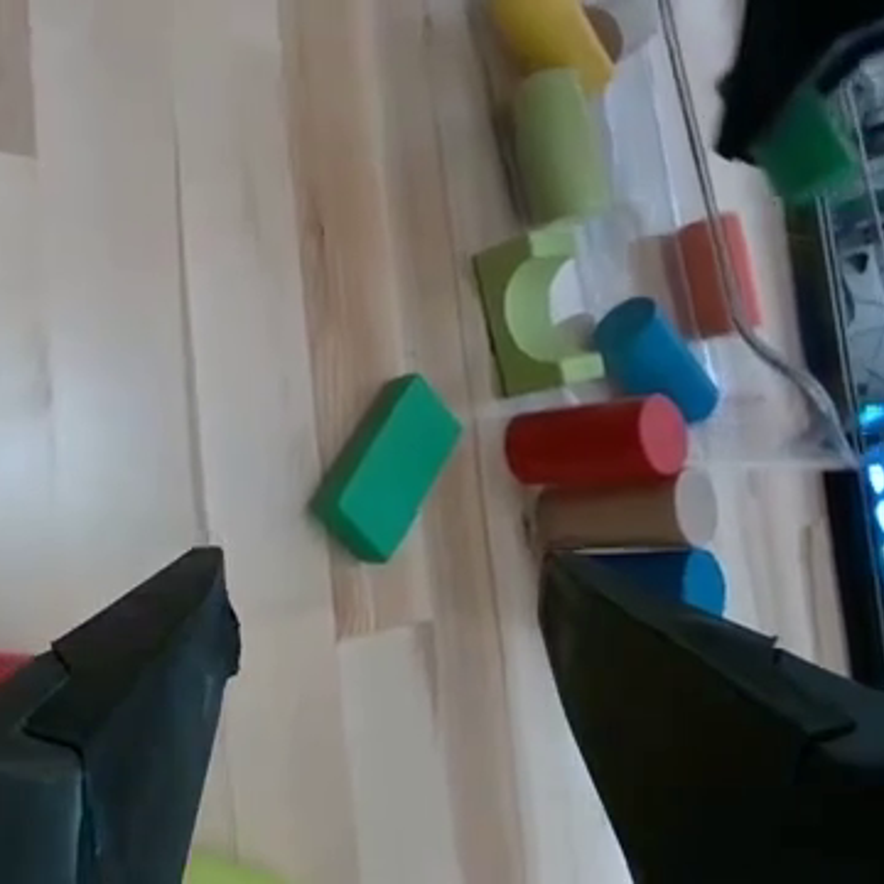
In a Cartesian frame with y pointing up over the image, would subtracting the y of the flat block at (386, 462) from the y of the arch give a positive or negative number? Positive.
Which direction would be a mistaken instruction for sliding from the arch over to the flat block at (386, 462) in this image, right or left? Right.
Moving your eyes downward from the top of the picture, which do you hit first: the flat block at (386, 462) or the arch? The arch.
